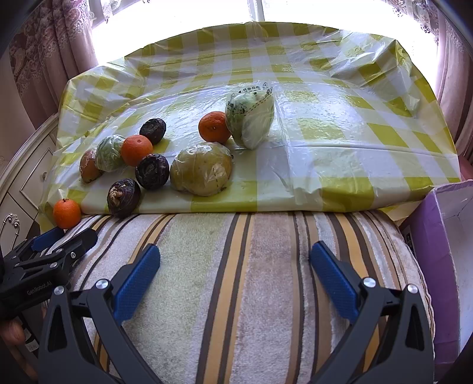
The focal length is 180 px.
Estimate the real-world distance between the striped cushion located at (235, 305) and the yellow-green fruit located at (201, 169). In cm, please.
10.8

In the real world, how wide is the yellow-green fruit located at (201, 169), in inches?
2.2

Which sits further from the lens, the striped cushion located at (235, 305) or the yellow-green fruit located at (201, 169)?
yellow-green fruit

